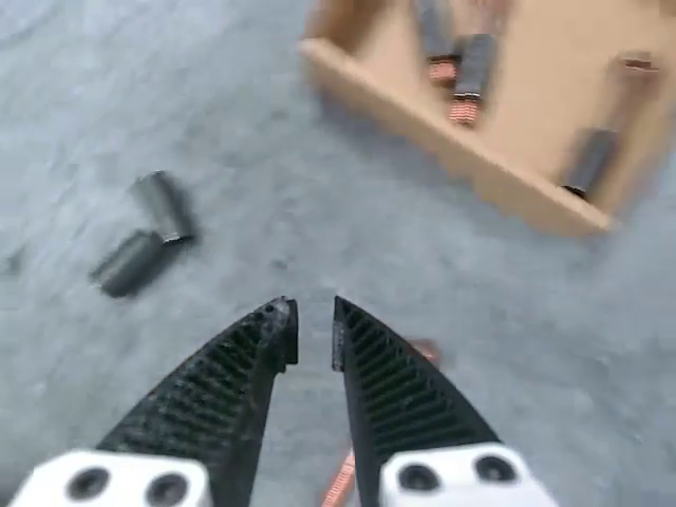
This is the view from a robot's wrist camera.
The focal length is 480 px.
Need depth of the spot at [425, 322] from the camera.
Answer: ~23.8 cm
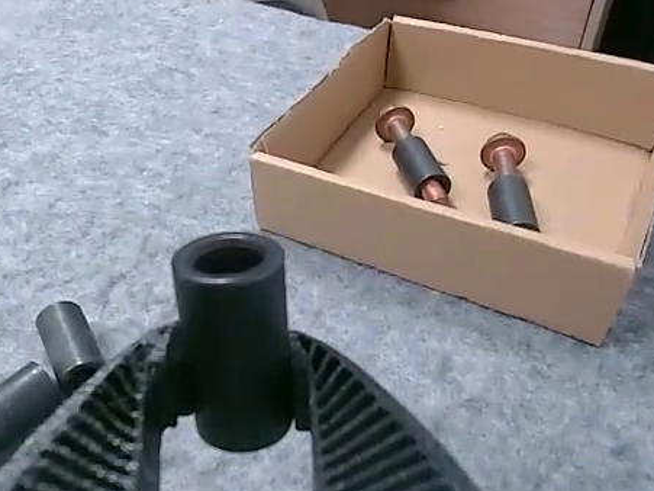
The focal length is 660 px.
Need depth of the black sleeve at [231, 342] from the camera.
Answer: ~11.4 cm
